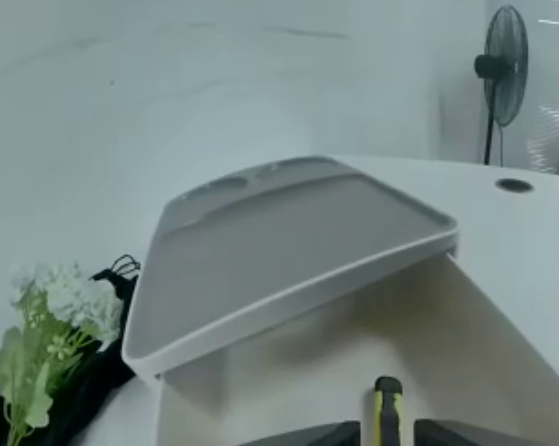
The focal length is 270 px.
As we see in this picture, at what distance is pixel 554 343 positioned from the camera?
0.388 feet

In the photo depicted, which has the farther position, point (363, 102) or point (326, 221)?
point (363, 102)

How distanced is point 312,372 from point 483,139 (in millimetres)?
2387

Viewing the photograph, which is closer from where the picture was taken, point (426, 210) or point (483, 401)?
point (483, 401)

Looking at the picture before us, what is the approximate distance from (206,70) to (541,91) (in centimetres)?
212.1

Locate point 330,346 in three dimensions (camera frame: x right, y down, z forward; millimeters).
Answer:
(34, 91, 189)

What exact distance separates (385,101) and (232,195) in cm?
102.0

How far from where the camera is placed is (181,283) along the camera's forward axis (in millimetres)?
176

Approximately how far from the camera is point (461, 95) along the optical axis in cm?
176.4

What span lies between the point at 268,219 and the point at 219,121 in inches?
15.21

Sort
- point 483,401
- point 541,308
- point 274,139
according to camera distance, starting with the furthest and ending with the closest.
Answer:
point 274,139 > point 541,308 > point 483,401

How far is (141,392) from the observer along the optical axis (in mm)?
199

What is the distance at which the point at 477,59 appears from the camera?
55.02 inches

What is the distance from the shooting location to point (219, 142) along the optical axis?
54.7 cm

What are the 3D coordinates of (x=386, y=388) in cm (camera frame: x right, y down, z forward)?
(5.1, 8.6, 11.7)

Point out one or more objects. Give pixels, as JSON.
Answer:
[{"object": "open white box", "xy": [503, 344]}]

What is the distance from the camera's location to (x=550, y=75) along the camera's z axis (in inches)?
48.40

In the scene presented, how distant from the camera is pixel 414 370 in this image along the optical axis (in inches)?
5.81
